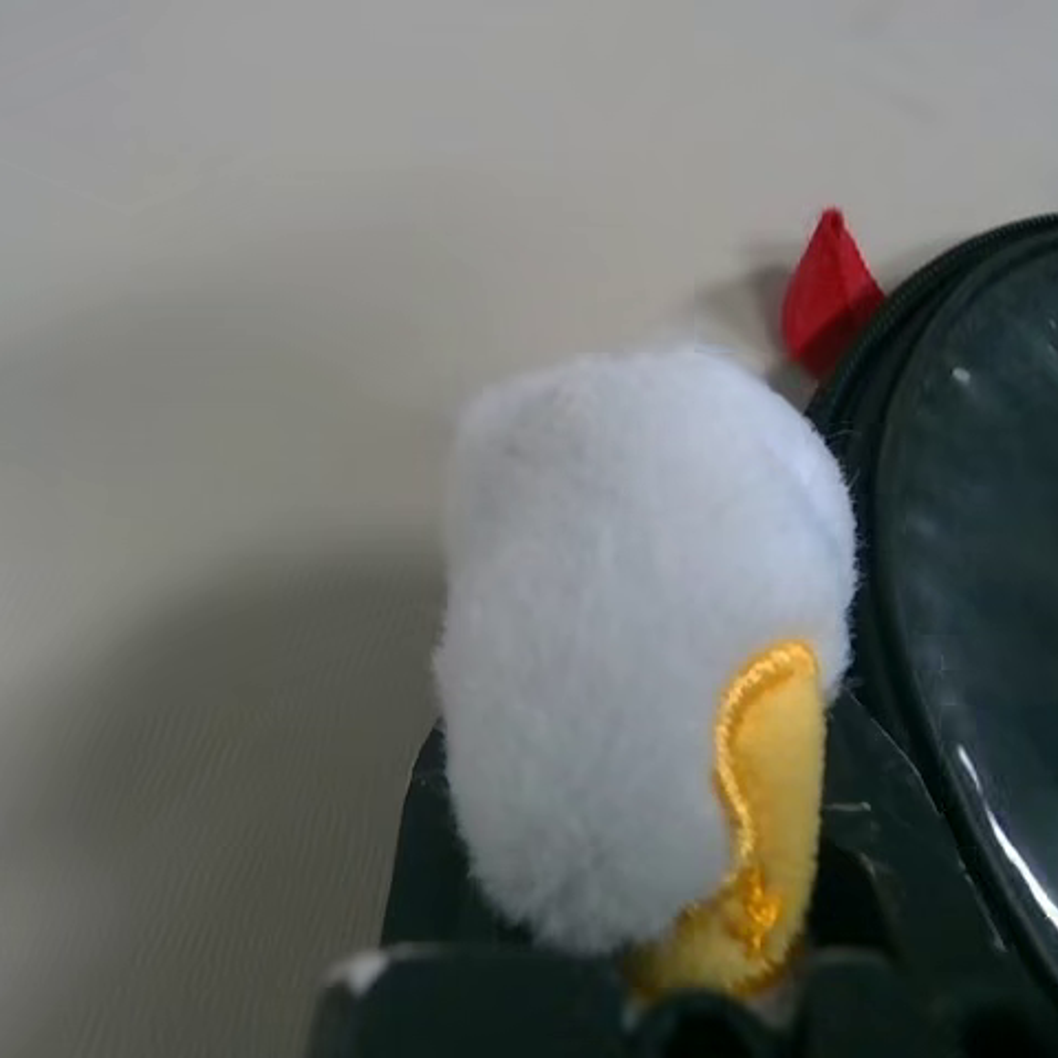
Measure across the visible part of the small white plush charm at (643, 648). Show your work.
Actual span ≈ 4.3 cm
Edges: (620, 955), (666, 351)
Apparent span = √((666 - 620)² + (955 - 351)²) = 606 px
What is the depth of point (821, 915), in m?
0.06
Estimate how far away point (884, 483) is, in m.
0.12
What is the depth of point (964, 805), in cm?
9.9
